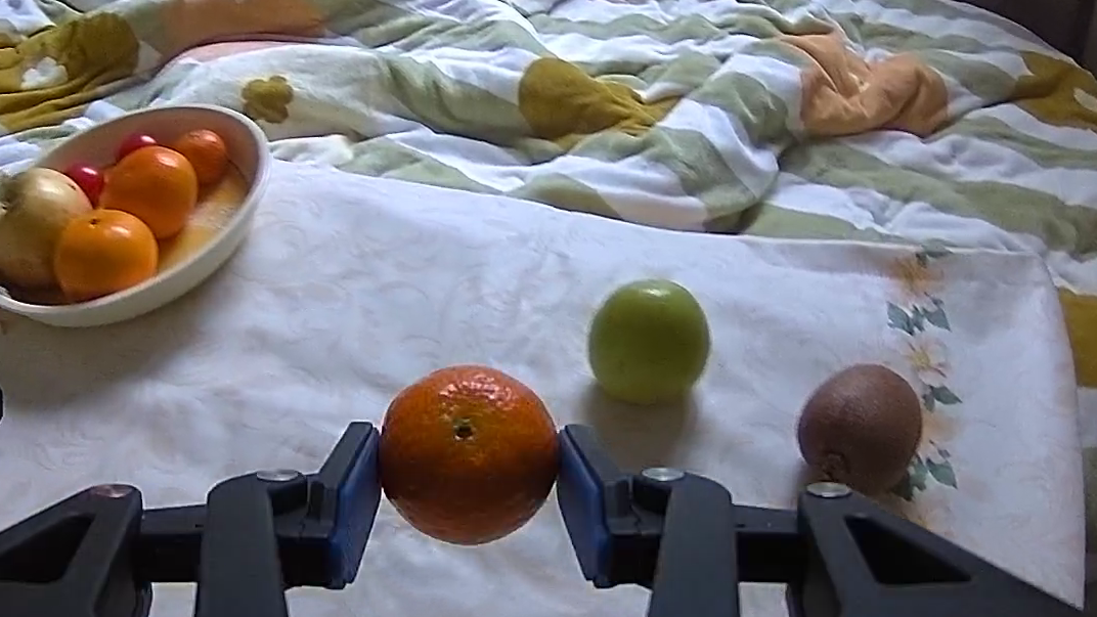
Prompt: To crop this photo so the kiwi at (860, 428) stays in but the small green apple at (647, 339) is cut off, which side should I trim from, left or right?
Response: Left

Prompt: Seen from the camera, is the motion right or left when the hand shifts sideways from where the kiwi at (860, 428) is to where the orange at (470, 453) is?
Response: Left

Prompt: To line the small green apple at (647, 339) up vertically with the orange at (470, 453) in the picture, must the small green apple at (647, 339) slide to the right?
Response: No

